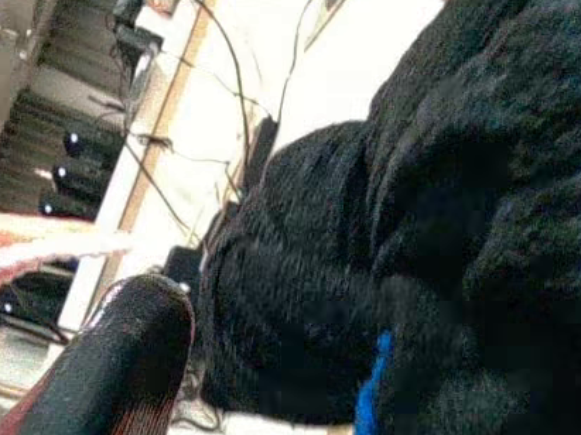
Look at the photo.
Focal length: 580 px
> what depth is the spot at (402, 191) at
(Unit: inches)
3 in
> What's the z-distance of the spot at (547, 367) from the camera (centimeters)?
6 cm
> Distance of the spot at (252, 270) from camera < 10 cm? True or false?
true
